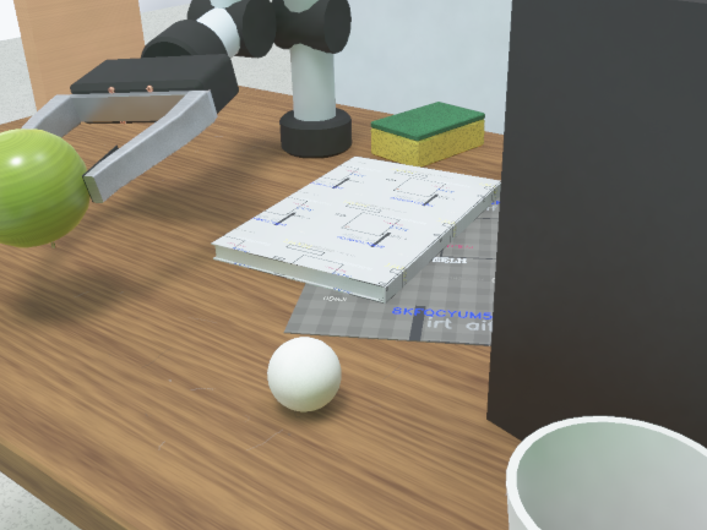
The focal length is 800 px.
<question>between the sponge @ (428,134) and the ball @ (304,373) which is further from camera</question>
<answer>sponge</answer>
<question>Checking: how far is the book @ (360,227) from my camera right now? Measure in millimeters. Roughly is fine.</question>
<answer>613</answer>
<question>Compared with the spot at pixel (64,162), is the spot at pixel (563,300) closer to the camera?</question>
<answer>yes</answer>
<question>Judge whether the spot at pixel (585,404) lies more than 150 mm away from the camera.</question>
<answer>yes</answer>
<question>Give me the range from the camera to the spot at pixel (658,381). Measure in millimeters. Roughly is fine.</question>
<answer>327</answer>
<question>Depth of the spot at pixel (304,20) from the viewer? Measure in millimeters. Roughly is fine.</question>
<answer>742</answer>
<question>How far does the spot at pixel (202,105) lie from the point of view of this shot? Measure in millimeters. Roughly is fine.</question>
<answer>567</answer>
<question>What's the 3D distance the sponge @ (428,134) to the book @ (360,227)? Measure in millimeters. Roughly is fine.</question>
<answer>182</answer>
